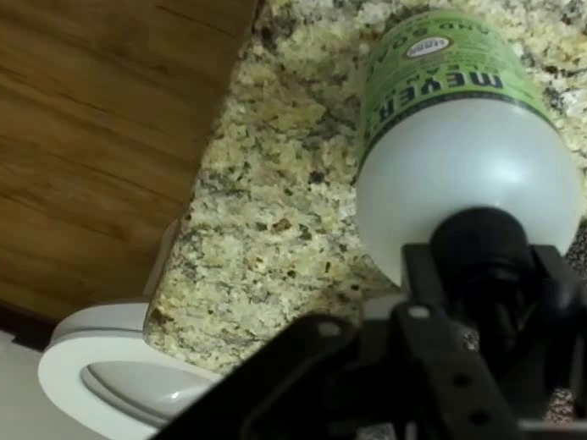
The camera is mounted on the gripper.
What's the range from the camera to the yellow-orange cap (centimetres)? Not visible
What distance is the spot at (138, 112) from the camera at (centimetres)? 140.5 cm
